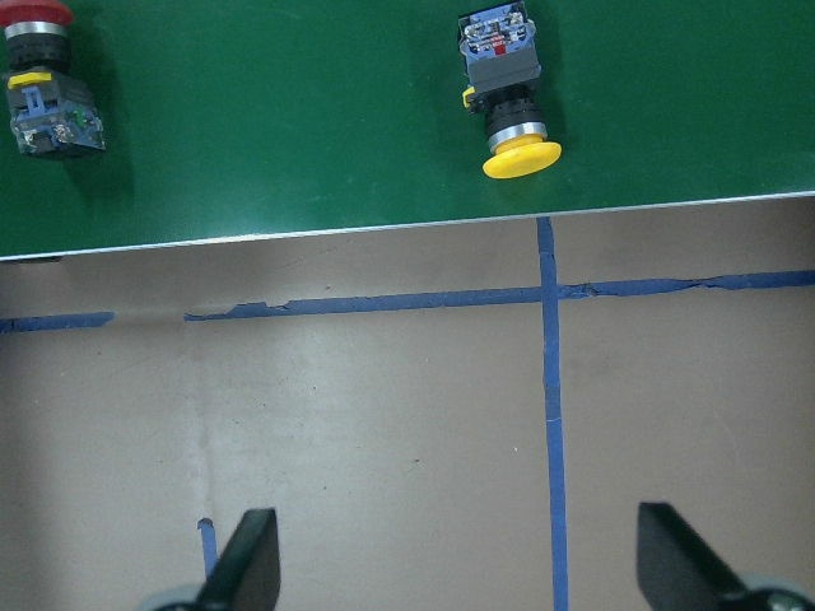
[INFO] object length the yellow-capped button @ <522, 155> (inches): 1.4
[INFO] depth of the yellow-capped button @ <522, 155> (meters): 0.280
